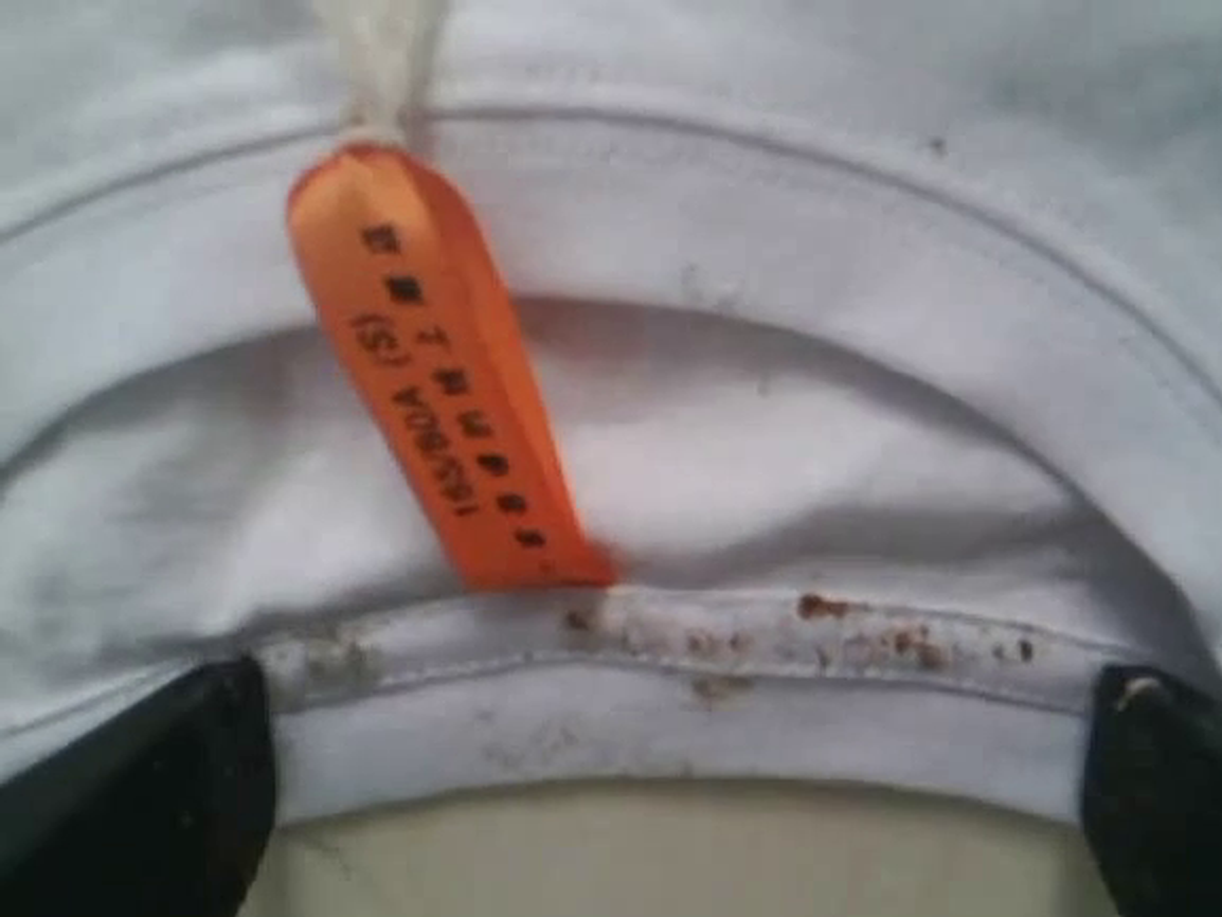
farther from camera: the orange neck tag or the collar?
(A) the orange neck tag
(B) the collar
B
